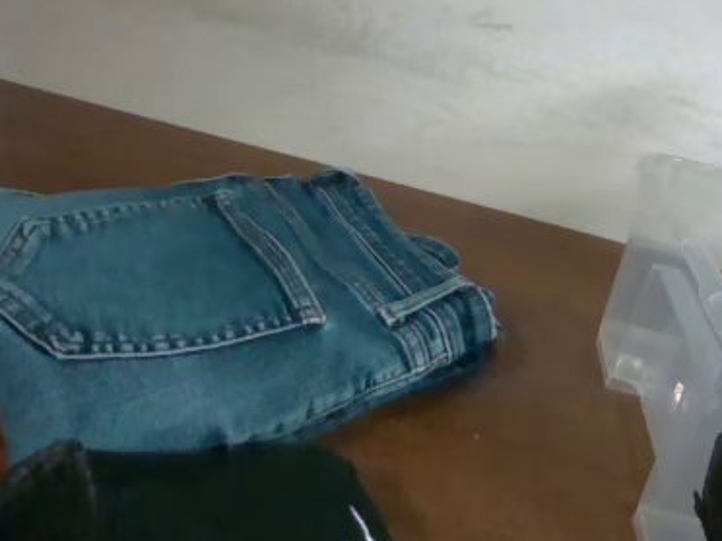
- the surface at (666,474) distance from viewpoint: 0.320 metres.
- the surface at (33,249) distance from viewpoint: 0.333 metres.
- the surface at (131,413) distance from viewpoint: 0.273 metres.
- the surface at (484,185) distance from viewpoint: 0.614 metres.
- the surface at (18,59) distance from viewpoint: 0.681 metres.
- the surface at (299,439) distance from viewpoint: 0.308 metres.
